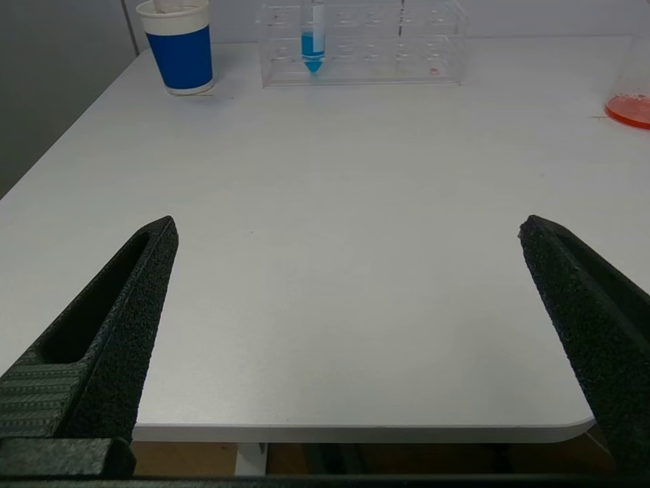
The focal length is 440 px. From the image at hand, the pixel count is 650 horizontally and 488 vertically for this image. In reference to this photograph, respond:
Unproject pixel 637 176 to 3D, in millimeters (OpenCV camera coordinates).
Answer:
(259, -56, 364)

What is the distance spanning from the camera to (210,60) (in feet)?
1.689

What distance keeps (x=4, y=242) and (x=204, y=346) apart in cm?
19.8

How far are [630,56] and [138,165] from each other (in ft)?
1.541

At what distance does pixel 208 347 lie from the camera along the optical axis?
0.248 meters

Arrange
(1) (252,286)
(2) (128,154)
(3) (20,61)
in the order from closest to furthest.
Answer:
(1) (252,286)
(2) (128,154)
(3) (20,61)

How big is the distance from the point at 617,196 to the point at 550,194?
5.1 centimetres

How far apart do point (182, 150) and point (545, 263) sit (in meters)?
0.374

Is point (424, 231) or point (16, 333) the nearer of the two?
point (16, 333)

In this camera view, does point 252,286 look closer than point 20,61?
Yes

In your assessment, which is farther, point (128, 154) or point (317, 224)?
point (128, 154)

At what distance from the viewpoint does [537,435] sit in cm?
21.3

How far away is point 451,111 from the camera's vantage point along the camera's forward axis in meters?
0.465

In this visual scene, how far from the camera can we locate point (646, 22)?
0.382m

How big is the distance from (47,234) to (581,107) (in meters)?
0.522

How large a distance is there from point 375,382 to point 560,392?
0.305ft

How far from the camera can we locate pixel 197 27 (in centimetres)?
47.0

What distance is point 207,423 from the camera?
0.215 metres

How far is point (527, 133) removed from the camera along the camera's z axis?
16.67 inches

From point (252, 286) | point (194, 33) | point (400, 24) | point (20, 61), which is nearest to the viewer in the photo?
point (252, 286)

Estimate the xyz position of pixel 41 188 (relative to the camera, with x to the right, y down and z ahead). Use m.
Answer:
(-0.249, -0.049, 0.375)

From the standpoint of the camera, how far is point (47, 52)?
27.65 inches

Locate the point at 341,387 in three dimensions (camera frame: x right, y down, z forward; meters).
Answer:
(0.009, 0.074, 0.227)
